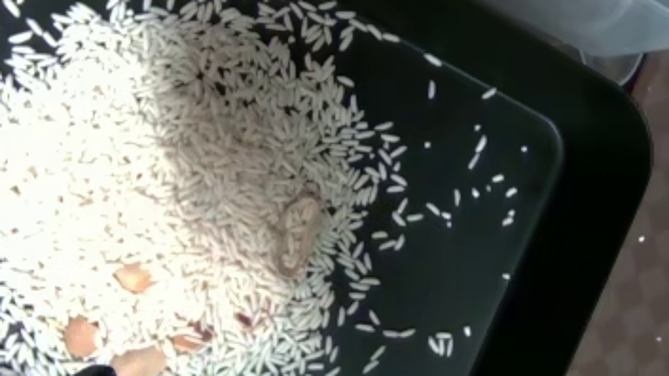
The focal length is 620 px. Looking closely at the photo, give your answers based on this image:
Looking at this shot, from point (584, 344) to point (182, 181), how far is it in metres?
0.165

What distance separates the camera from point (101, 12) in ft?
0.659

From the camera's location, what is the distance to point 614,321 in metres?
0.238

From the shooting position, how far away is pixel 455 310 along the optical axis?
0.228 metres

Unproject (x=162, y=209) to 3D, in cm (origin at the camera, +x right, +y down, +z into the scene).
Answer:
(-5.5, 0.7, 20.6)

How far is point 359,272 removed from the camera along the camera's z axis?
220mm

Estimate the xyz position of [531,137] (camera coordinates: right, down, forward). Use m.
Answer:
(0.075, -0.019, 0.227)

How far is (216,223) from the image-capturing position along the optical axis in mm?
210

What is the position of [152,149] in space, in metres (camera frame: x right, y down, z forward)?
(-0.058, -0.013, 0.205)

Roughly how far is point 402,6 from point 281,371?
132mm

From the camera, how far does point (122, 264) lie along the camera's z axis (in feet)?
0.676

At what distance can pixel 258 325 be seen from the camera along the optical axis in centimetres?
21.5

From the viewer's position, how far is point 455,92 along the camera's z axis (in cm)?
22.1

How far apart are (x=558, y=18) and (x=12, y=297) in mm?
202

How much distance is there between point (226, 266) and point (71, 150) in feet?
0.198

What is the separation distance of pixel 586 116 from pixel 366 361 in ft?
0.392

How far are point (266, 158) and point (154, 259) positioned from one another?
4.8cm

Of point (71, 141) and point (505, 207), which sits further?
point (505, 207)

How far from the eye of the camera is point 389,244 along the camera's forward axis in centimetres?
22.1

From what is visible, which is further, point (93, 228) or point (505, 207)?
point (505, 207)
